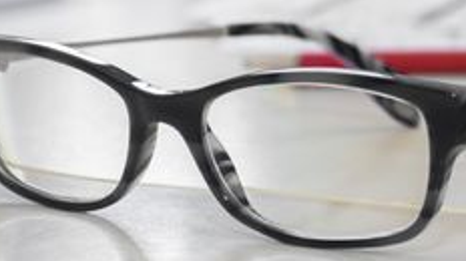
how long is the right eyeglass lens at (322, 157)
(Unit: cm) Roughly is fine. Leave out the unit.
6
distance from the right eyeglass lens at (322, 157) to the eyeglasses at (248, 133), in cm? Roughly is fine. Leave out the unit.
3
